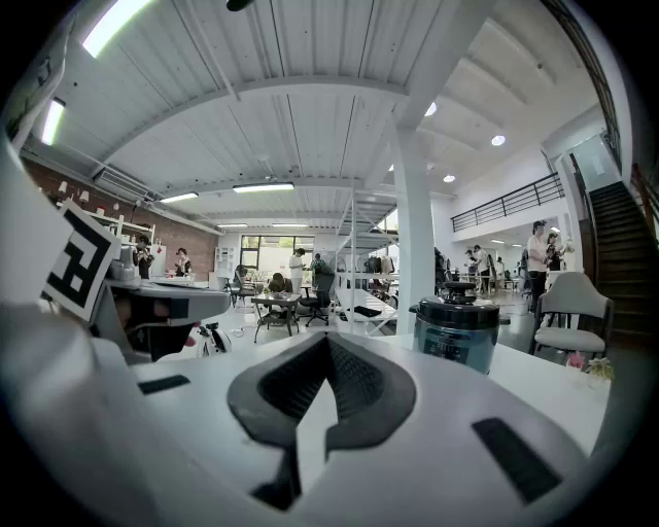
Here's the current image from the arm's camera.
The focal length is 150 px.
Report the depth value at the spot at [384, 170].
215.7 centimeters
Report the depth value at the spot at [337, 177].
287.9 centimeters
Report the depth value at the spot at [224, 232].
551.3 centimeters
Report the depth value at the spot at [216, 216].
468.7 centimeters
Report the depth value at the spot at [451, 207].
604.9 centimeters
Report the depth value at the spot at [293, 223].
508.8 centimeters
